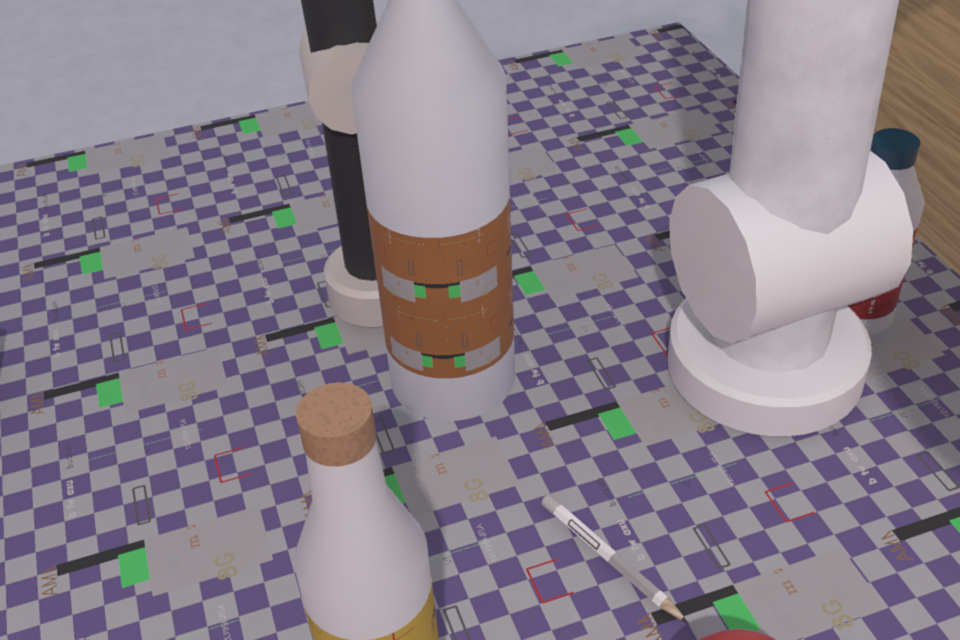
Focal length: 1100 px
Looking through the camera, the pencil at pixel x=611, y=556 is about 65 centimetres away.
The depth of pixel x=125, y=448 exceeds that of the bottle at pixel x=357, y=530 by 28 centimetres.
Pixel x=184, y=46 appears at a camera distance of 309 centimetres.
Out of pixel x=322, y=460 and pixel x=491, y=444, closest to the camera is pixel x=322, y=460.
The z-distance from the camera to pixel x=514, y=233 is 90 centimetres.
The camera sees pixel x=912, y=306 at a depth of 81 centimetres.
